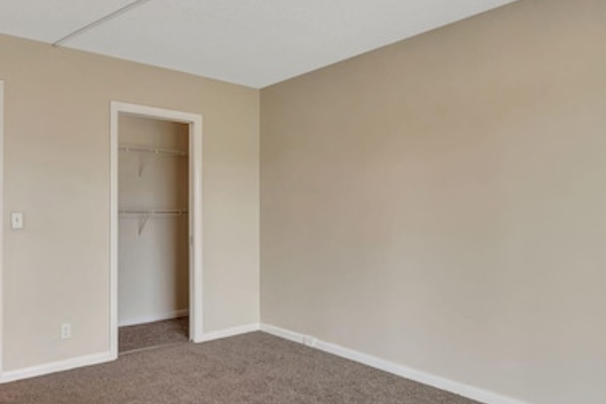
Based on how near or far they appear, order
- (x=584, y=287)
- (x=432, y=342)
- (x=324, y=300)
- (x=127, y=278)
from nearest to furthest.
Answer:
(x=584, y=287)
(x=432, y=342)
(x=324, y=300)
(x=127, y=278)

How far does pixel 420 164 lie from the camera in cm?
362

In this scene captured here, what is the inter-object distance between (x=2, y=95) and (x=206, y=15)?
1.61 m

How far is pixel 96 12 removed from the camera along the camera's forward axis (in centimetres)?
313

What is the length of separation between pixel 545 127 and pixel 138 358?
3459 millimetres

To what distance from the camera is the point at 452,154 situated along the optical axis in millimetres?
3421

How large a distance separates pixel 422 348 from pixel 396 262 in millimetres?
653

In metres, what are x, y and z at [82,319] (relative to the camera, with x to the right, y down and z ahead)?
(-1.76, 0.94, 3.81)

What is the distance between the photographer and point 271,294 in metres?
4.89

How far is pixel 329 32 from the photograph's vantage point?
3561 millimetres

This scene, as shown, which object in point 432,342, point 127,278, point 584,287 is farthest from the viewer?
point 127,278

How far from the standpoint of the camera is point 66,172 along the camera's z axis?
148 inches

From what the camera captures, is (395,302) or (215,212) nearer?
(395,302)

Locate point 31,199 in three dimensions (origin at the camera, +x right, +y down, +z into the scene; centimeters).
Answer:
(-203, -2, 357)

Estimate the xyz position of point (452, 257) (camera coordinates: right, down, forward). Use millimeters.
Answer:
(1018, 382, 3387)

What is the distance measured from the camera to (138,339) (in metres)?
4.62

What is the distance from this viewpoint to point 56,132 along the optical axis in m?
3.71

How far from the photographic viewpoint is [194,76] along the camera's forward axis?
4565 millimetres

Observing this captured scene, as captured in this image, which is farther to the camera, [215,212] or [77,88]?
[215,212]

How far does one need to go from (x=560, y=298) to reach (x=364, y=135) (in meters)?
1.88

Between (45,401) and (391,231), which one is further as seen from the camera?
(391,231)

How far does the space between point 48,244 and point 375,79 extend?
9.34ft

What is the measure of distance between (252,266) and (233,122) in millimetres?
1464
